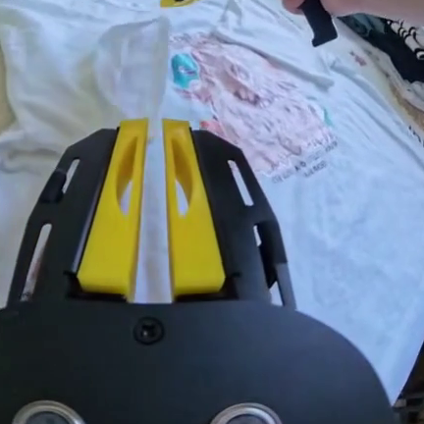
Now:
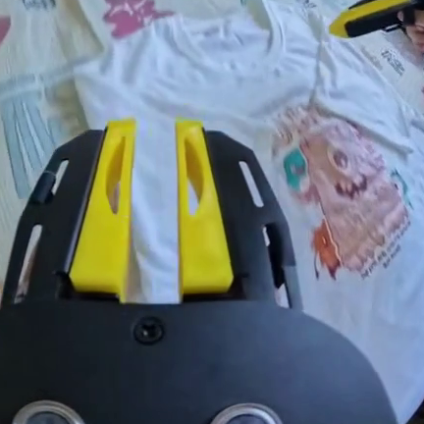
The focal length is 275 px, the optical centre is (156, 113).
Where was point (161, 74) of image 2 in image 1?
[64, 3]
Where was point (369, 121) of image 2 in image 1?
[279, 54]
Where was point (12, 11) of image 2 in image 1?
out of view
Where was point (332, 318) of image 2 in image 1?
hidden
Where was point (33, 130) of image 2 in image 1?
out of view
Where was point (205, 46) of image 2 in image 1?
out of view
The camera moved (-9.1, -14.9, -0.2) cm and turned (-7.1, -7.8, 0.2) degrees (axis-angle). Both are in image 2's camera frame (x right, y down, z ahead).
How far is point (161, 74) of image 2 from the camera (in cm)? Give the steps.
Match in image 1: (64, 3)
Lens distortion: too large to triangulate
Depth by eye ≈ 34.6 cm
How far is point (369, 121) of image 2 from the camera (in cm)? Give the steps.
Match in image 1: (279, 54)
Lens distortion: too large to triangulate
Depth by eye ≈ 35.6 cm
